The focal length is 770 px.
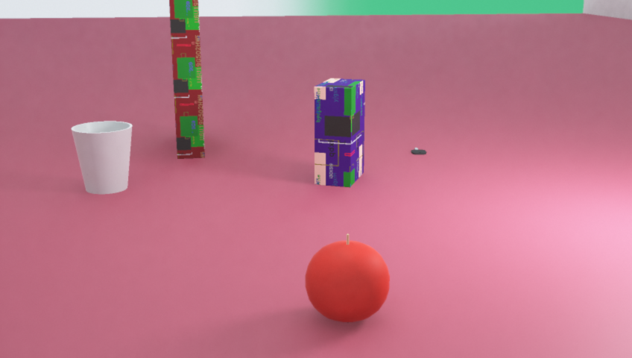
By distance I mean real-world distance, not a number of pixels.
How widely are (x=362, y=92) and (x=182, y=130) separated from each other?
35.1 centimetres

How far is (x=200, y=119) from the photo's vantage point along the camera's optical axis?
1.386 metres

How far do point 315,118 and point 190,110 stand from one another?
0.288 metres

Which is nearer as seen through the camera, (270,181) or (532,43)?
(270,181)

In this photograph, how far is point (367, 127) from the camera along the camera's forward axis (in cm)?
166.4

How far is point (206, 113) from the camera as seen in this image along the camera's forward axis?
182.9 centimetres

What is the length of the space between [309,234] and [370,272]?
0.286 meters

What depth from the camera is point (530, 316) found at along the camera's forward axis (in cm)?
76.7

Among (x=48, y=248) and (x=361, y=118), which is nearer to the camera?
(x=48, y=248)

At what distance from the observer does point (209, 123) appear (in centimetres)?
171.6

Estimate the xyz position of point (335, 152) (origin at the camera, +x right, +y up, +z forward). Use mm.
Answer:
(31, 42, 1207)

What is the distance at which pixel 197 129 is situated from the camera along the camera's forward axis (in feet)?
4.560

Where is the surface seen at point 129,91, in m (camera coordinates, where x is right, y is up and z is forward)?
(-0.527, 0.247, 2.160)

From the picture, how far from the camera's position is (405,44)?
3440 mm

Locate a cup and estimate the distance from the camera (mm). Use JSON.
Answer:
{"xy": [103, 155], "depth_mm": 1159}

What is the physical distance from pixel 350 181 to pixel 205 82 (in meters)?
1.214

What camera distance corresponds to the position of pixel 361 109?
49.07 inches

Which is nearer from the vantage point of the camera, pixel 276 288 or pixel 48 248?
pixel 276 288
